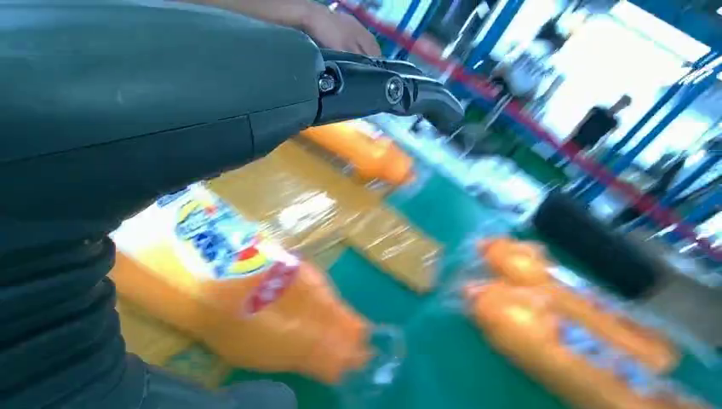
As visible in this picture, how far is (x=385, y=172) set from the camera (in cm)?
56.1

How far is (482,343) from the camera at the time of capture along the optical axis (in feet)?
1.221

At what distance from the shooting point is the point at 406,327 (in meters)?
0.339

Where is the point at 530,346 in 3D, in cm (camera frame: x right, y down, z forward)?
(16.0, 13.1, 34.7)

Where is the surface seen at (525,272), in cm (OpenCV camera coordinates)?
(20.7, 8.1, 46.0)

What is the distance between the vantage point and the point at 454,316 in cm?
38.7

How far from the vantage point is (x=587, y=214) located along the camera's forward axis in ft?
2.386

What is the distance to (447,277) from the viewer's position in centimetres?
43.8

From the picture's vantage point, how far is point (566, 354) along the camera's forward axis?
13.35 inches

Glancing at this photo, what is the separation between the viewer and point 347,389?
10.05 inches

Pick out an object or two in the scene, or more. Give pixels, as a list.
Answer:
- yellow sheet (316,205)
